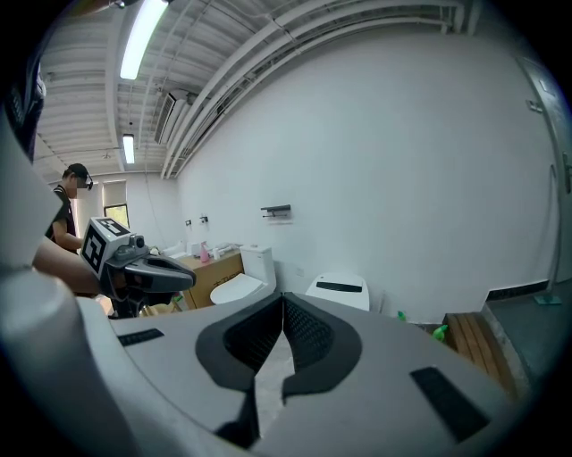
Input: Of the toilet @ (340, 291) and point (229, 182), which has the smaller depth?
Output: The toilet @ (340, 291), by the look of it.
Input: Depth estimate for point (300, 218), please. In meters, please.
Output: It's 1.188 meters away.
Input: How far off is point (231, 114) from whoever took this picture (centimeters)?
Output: Point (231, 114) sits about 155.4 centimeters away.
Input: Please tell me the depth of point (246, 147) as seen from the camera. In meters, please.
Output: Roughly 1.462 meters.
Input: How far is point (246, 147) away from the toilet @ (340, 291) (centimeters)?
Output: That's roughly 174.4 centimeters.
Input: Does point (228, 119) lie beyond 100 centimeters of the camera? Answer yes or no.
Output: Yes.
